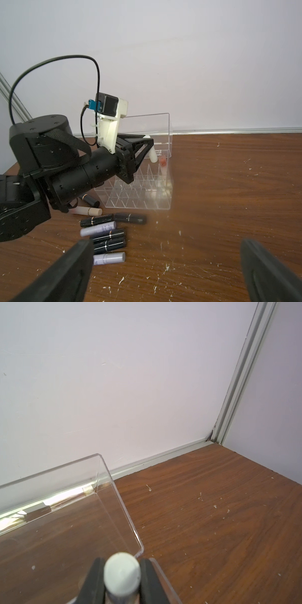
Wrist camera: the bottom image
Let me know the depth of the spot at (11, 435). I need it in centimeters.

22.6 cm.

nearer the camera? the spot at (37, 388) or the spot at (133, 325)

The spot at (37, 388).

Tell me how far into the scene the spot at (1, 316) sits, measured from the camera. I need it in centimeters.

17.4 cm.

